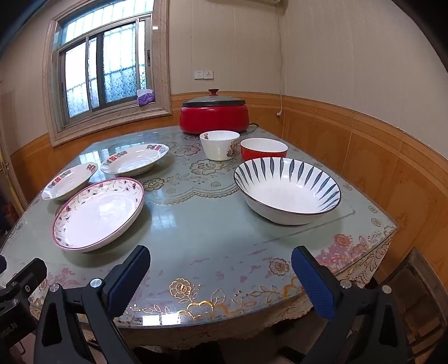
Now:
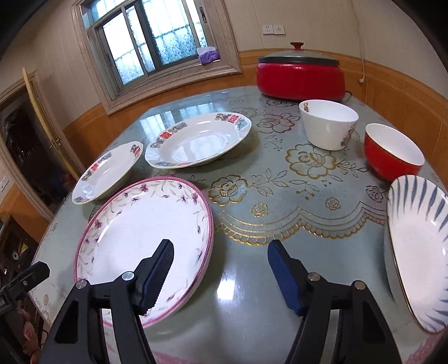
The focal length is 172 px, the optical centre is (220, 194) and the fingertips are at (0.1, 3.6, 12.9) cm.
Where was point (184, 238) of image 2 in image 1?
[128, 206]
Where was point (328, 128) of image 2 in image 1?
[215, 146]
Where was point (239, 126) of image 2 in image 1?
[161, 151]
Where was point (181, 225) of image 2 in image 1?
[125, 201]
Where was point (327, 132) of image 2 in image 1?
[215, 149]
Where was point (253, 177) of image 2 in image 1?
[168, 177]
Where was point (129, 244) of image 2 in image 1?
[92, 215]
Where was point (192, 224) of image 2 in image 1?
[133, 199]
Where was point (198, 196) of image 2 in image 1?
[136, 184]
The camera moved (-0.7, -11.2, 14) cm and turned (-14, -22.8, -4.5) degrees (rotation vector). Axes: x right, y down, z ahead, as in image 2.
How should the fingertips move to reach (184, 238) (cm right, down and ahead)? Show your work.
Same point in image 1: (128, 206)
Lens distortion: large, but it has little effect on this depth
Without the rotation = (128, 206) rotated by (14, 22.8, 4.5) degrees = (204, 160)
Shift in y = 160 - 238 = -78 px
Pixels from centre = 160 - 194 = -34 px
Depth = (focal length × move down - pixels from centre × move ahead) / shift = (172 × (-11.2) - (-34) × 14) / (-78) = (-1926.4 - (-476)) / (-78) = -1450.4 / (-78) = 18.6 cm
Right of the camera ≈ -4.1 cm
Down from the camera ≈ 5.0 cm
From the fingertips = (right, down, depth) - fingertips = (-4.1, 5.0, 18.6) - (0.1, 3.6, 12.9) = (-4.2, 1.4, 5.7) cm
Between the fingers? no
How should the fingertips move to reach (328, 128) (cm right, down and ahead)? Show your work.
Same point in image 1: (215, 146)
Lens distortion: too large to triangulate
Depth by eye ≈ 21.2 cm
Right of the camera ≈ 16.5 cm
Down from the camera ≈ -10.2 cm
From the fingertips = (right, down, depth) - fingertips = (16.5, -10.2, 21.2) - (0.1, 3.6, 12.9) = (16.4, -13.8, 8.3) cm
Between the fingers? no
